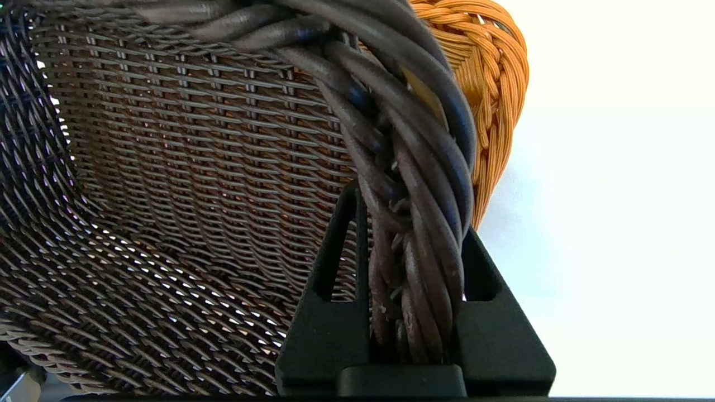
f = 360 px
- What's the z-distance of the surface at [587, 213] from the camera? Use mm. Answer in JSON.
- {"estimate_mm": 232}
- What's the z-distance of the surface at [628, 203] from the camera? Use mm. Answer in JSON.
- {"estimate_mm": 220}
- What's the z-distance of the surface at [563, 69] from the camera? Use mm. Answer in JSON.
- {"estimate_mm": 216}
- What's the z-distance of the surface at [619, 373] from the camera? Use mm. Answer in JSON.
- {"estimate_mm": 246}
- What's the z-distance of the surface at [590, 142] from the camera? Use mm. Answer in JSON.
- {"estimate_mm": 220}
